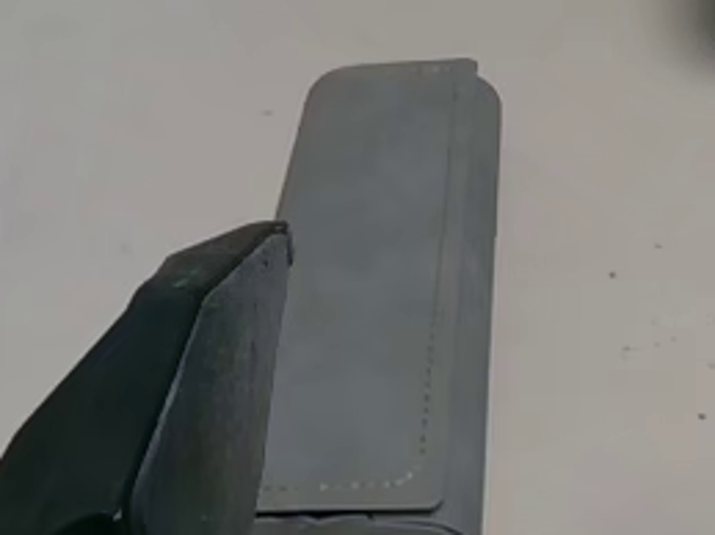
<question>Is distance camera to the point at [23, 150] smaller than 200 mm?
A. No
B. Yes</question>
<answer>A</answer>
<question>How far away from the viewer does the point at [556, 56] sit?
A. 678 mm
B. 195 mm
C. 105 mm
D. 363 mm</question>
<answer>D</answer>
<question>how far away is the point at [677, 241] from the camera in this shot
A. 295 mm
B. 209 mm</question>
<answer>A</answer>
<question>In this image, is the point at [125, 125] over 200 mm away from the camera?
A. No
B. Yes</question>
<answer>B</answer>
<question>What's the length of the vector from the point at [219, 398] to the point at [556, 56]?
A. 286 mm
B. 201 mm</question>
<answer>A</answer>
